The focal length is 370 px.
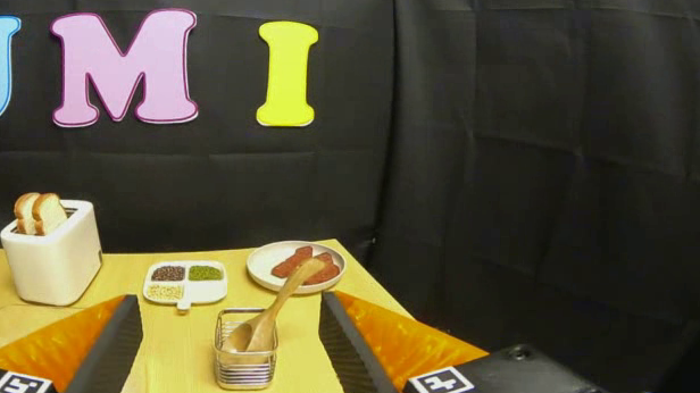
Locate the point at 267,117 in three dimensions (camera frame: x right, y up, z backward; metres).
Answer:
(-0.210, 0.231, -0.905)

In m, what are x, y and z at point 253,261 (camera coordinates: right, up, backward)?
(-0.191, -0.158, -0.734)

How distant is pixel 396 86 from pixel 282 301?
90.0cm

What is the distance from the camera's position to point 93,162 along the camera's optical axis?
2.248 feet

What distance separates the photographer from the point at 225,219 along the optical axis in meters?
0.919

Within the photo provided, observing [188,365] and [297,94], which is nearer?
[188,365]

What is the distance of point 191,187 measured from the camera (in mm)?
840

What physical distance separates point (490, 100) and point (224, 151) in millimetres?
738

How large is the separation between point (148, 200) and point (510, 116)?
0.969 meters

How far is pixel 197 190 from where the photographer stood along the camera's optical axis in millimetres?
850

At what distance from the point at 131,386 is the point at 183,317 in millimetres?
192

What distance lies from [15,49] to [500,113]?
1240 mm

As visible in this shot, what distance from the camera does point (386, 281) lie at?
1.221 meters

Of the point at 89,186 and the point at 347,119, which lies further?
the point at 347,119

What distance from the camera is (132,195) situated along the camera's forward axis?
761 millimetres

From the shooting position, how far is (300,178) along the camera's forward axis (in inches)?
39.94

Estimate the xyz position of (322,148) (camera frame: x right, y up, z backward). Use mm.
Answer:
(-78, 154, -1027)

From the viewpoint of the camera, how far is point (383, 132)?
3.743ft

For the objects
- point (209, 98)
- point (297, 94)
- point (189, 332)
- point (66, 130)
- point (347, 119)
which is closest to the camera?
point (189, 332)

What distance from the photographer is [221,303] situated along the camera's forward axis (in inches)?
23.59

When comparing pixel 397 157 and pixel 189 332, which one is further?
pixel 397 157

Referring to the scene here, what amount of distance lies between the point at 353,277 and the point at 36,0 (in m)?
1.007

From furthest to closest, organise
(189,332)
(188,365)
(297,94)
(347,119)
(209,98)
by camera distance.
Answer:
(347,119) → (297,94) → (209,98) → (189,332) → (188,365)
